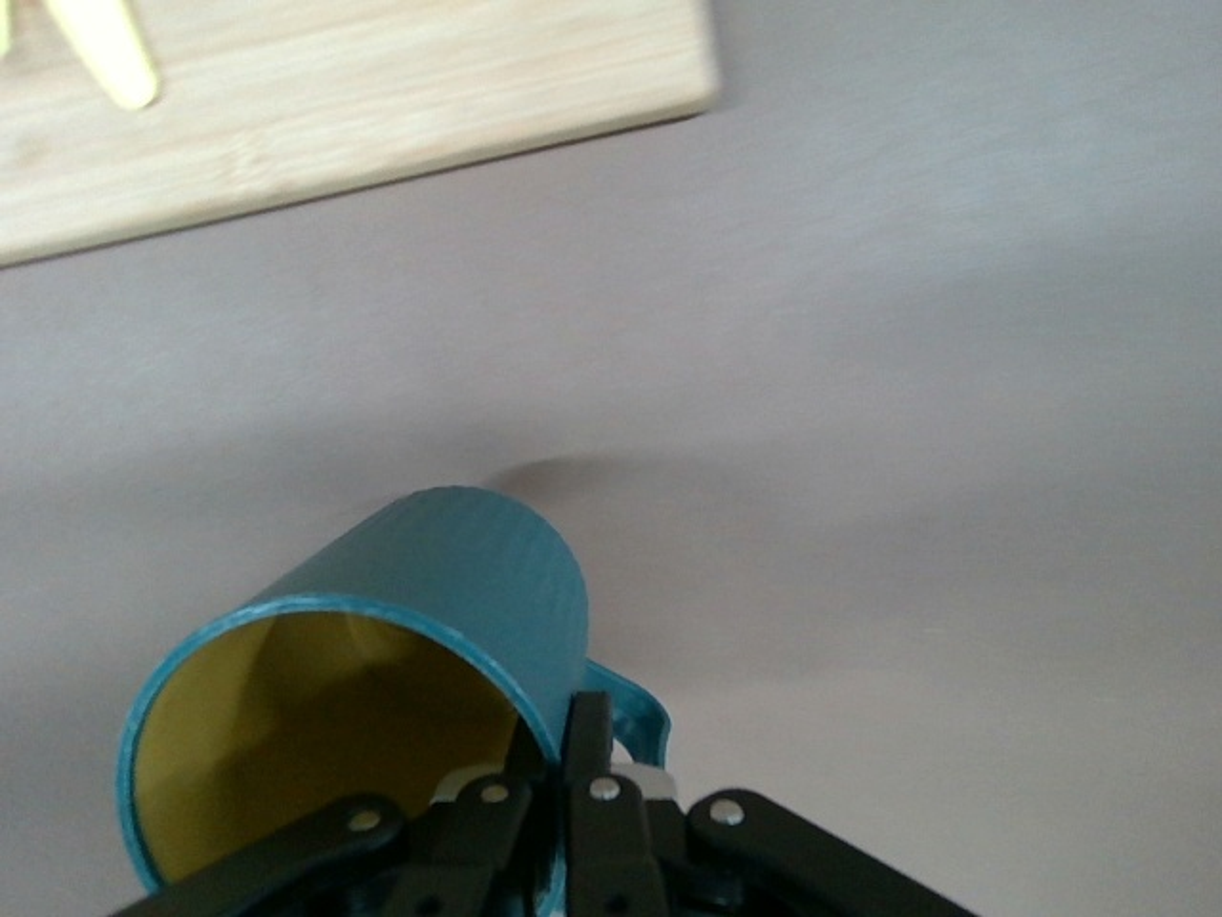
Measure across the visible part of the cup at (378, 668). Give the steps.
Actual span ≈ 9.8 cm
Edges: (125, 730), (587, 617)
Apparent span = √((587 - 125)² + (730 - 617)²) = 476 px
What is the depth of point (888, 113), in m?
0.232
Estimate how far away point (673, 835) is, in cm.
11.2
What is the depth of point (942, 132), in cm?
23.3
